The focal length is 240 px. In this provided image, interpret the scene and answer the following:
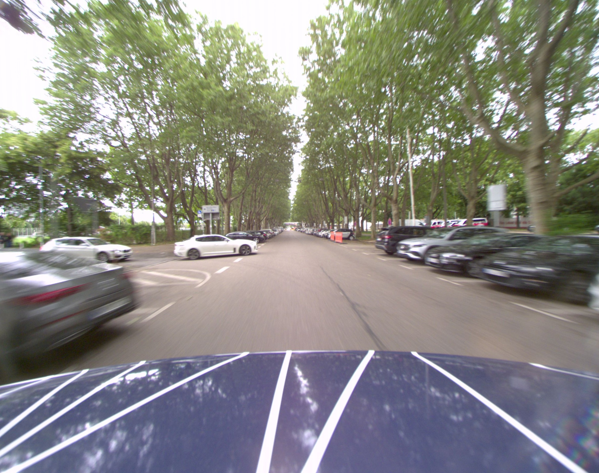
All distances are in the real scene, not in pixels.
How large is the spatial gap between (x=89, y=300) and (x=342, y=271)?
24.7 feet

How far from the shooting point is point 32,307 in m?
2.55

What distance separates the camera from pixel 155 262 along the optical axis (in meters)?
14.0

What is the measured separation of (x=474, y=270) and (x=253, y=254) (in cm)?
1199

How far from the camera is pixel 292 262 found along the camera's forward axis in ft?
37.5

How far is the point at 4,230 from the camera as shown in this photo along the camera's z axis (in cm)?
2358

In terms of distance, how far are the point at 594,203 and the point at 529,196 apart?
33240 mm

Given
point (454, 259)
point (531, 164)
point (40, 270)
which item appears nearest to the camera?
point (40, 270)

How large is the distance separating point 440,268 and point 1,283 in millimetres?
9547

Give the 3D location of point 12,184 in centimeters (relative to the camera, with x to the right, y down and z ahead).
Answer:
(-2896, -520, 2323)

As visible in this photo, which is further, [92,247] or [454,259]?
[92,247]

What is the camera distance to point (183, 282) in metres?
8.11

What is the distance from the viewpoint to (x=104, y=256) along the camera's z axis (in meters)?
12.7

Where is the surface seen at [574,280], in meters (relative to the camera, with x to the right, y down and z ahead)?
(5.50, 0.88, 5.16)

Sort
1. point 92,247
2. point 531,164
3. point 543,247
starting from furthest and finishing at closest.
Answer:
point 92,247, point 531,164, point 543,247

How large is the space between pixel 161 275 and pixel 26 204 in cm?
2757

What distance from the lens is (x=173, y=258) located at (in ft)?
51.1

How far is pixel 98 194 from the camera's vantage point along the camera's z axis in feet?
74.2

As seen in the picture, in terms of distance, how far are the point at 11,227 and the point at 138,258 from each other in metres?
20.4

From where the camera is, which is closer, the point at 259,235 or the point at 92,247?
the point at 92,247

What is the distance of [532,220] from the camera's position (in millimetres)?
10440

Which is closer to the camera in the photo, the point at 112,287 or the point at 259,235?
the point at 112,287

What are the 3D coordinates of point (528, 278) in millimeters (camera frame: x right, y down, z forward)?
(4846, 875, 5428)
